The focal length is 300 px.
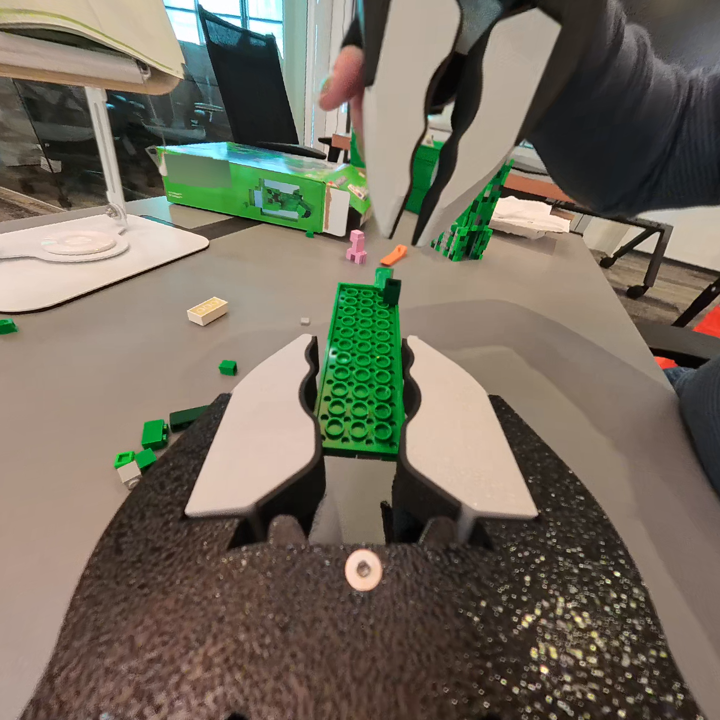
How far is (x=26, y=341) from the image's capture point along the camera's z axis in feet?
0.733

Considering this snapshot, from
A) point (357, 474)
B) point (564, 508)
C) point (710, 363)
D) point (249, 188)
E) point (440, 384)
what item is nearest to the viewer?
point (564, 508)

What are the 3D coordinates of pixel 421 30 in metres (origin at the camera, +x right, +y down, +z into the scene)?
(0.023, -0.123, 0.112)

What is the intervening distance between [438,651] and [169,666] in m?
0.036

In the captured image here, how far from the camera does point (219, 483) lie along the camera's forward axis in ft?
0.220

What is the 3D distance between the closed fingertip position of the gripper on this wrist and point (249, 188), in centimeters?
44.4

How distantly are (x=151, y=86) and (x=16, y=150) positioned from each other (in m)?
3.494

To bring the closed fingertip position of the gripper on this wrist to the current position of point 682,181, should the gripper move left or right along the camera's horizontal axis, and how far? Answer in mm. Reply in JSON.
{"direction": "right", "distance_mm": 253}

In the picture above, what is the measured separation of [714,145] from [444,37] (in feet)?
0.809

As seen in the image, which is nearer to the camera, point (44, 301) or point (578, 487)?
point (578, 487)

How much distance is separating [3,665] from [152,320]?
0.719ft

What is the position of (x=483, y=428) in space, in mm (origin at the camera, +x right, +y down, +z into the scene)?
(33, 18, 82)

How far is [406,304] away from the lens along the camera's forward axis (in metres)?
0.357

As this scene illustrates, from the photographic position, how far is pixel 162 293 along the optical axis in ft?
0.976

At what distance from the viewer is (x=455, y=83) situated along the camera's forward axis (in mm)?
148

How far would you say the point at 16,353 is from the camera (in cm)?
21.4

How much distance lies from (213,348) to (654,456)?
1.159 ft

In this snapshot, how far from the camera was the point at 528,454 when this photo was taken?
74 millimetres

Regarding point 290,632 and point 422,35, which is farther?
point 422,35

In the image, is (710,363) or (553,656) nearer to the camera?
(553,656)

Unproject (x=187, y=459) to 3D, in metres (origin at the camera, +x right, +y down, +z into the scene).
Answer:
(-0.041, 0.024, 0.072)

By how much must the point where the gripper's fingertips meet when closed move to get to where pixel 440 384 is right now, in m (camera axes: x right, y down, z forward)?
(0.026, 0.017, -0.046)

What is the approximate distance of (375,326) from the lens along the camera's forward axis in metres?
0.140

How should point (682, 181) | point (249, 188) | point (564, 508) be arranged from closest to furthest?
point (564, 508) → point (682, 181) → point (249, 188)

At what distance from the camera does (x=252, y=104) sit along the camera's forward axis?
3.767 feet

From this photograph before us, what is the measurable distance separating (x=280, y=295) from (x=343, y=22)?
15.618 feet

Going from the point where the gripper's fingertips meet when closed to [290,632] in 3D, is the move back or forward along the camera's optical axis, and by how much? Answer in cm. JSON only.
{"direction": "back", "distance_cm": 10.1}
